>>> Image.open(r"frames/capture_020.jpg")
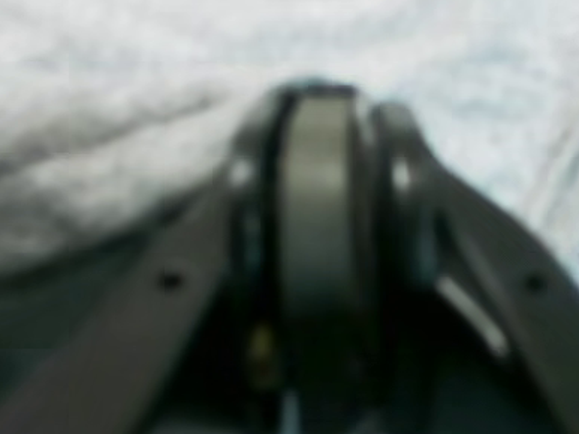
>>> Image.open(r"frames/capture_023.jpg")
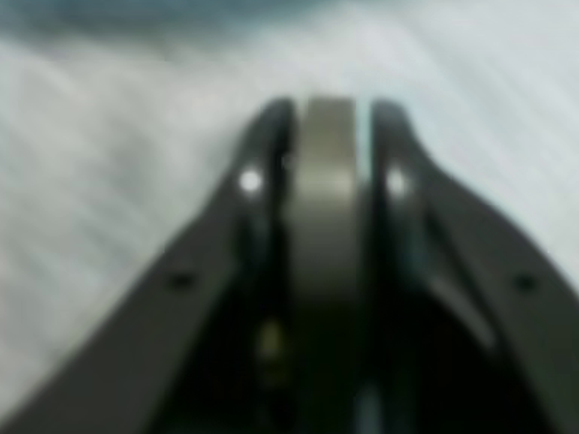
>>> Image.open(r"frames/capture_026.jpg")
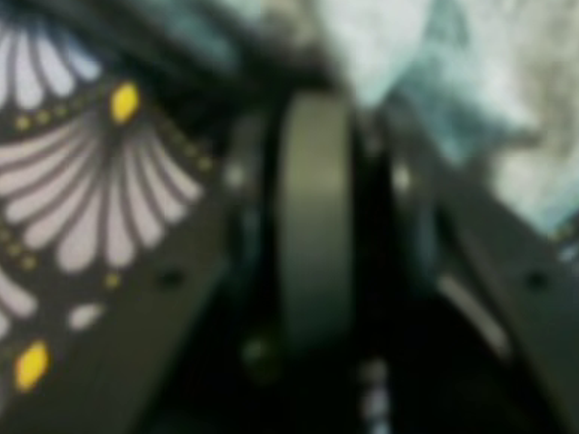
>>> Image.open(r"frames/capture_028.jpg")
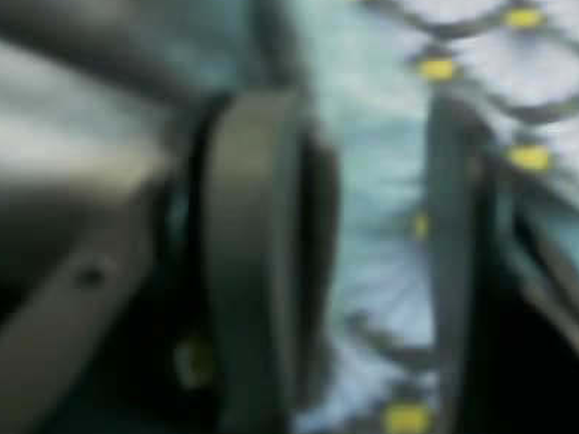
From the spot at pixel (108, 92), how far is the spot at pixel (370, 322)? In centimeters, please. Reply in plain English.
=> 6.4 centimeters or so.
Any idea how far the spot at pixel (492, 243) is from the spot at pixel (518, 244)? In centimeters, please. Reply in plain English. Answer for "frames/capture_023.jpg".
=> It comes to 0.3 centimeters.
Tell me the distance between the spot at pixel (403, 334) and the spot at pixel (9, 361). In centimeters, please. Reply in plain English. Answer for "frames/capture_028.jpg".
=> Straight line: 8.5 centimeters.
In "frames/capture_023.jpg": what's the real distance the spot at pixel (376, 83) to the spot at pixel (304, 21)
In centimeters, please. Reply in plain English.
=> I'd say 1.5 centimeters.
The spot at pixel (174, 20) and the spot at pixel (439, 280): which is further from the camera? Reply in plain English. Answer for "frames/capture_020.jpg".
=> The spot at pixel (174, 20), it's more distant.
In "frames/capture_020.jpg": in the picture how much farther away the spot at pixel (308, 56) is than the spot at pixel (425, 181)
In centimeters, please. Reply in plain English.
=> About 14.8 centimeters.
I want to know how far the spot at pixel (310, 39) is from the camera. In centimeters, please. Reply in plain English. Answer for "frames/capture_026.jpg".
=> 10.8 centimeters from the camera.
